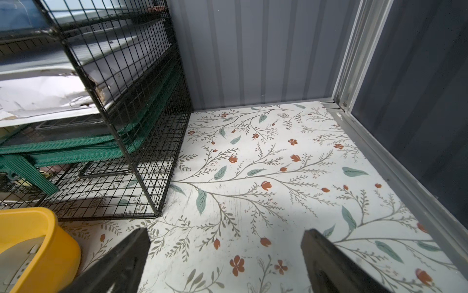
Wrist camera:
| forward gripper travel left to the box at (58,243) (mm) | 44 |
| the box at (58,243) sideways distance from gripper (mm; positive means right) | -175 |
